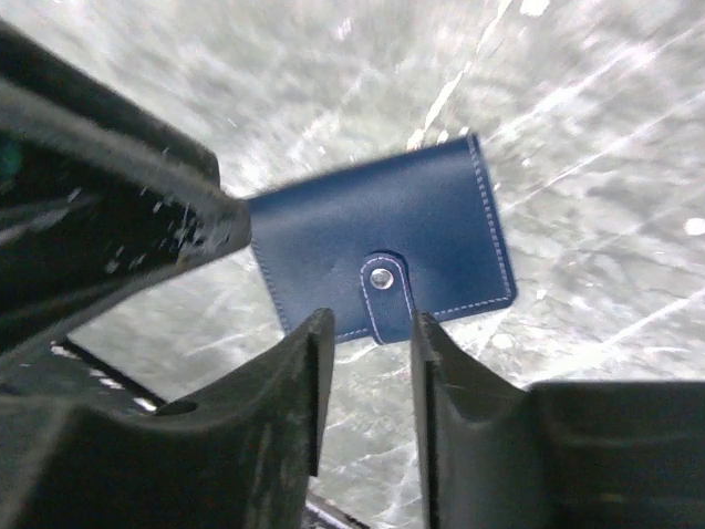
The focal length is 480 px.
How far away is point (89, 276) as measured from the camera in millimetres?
103

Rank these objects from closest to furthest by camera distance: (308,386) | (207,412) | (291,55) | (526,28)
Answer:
(207,412) < (308,386) < (526,28) < (291,55)

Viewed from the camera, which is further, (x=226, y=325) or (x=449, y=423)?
(x=226, y=325)

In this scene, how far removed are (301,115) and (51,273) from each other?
132 millimetres

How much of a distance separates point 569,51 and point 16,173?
18.2 centimetres

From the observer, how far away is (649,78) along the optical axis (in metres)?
0.176

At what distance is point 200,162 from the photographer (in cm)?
12.7

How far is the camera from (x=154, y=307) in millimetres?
250

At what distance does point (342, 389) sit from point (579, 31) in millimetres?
190

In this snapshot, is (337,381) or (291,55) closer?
(291,55)

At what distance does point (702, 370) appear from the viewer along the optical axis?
204 mm

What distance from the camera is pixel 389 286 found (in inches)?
8.03

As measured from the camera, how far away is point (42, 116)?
0.079 metres

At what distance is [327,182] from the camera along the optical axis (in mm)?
206

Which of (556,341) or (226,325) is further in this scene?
(226,325)

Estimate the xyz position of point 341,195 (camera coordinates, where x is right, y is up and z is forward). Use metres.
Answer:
(-0.004, 0.029, 0.202)

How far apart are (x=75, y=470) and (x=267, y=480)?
0.169ft

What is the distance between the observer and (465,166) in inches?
7.38

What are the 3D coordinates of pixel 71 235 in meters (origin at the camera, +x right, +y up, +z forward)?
(-0.054, 0.006, 0.096)

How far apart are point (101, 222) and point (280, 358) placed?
46mm

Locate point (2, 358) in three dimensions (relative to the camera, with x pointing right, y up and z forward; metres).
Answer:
(-0.064, -0.017, 0.092)

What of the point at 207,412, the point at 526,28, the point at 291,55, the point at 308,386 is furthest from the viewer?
the point at 291,55
